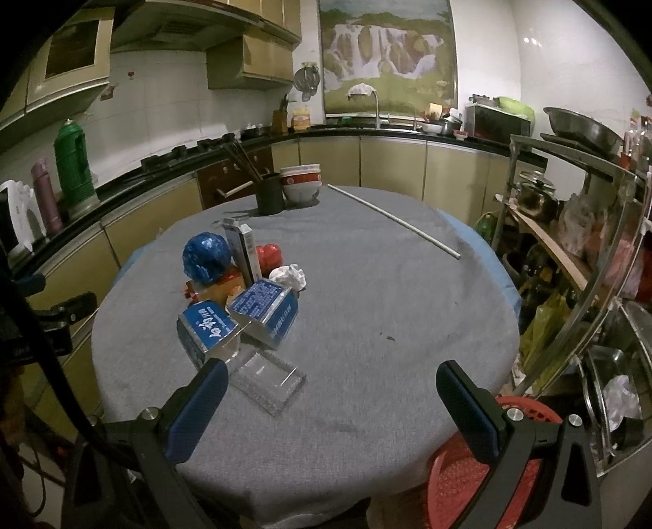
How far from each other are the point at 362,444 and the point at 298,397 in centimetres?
8.1

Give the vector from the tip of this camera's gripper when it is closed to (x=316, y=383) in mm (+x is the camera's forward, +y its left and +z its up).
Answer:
(121, 16, -66)

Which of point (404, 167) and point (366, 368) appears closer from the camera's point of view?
point (366, 368)

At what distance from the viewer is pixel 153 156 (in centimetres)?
81.6

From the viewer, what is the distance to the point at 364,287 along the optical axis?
0.376m

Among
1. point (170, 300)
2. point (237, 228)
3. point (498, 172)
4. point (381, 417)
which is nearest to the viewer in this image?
point (381, 417)

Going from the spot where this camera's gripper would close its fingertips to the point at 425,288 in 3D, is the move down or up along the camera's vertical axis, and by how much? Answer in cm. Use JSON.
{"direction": "up", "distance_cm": 3.3}

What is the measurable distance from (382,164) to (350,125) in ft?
2.253

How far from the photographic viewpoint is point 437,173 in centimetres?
136.8

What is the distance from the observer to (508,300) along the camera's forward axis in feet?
1.017

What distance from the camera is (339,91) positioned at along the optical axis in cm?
165.3

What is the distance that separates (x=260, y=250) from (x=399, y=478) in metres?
0.365

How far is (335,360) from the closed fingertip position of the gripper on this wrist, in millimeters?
151

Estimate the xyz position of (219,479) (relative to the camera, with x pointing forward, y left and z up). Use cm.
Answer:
(16.2, 10.2, -17.8)

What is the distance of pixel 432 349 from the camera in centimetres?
27.4

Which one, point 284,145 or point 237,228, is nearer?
point 237,228

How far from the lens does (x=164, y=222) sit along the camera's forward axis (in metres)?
0.699

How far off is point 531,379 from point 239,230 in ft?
2.657

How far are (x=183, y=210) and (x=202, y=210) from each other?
0.100 m

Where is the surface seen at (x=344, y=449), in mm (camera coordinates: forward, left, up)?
(191, -13, -147)

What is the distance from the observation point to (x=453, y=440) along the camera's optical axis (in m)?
0.211

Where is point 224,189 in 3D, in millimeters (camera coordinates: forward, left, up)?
(954, 456, 416)

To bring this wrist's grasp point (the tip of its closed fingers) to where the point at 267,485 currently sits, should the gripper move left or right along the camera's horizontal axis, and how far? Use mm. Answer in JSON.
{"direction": "left", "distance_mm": 57}

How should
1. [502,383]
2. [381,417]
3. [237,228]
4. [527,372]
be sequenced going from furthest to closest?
[527,372], [237,228], [502,383], [381,417]

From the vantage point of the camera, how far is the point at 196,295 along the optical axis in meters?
0.310

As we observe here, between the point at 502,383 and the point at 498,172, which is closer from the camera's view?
the point at 502,383

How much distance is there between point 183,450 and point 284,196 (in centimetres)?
69.1
